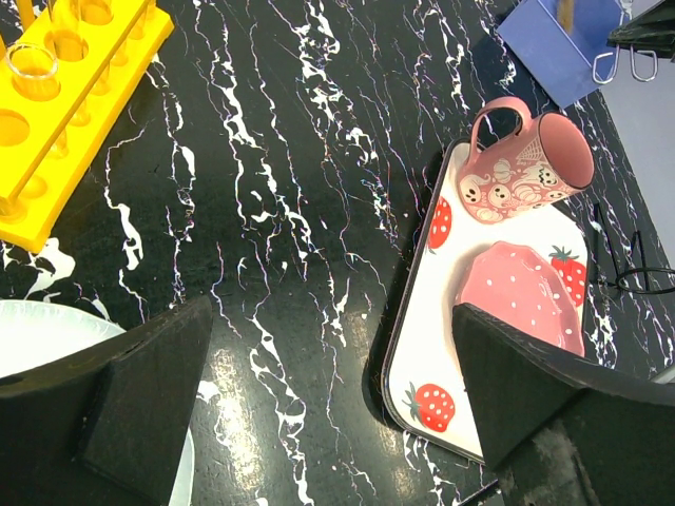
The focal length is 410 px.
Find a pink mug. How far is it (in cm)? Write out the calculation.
Location: (538, 166)
Endpoints: (497, 98), (537, 207)
Apparent span = sqrt((537 - 497)**2 + (207 - 98)**2) = 116 px
Actual span ~ 12.0 cm
Distance = focal length * actual span / apparent span = 410 * 12.0 / 116 = 42.4 cm
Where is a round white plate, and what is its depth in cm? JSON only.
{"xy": [43, 332], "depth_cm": 24.3}
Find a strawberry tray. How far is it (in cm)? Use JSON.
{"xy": [423, 384], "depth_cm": 39.8}
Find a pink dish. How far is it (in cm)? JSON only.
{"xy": [509, 281], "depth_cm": 48.0}
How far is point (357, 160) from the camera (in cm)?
43.5
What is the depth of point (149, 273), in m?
0.312
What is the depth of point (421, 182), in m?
0.472
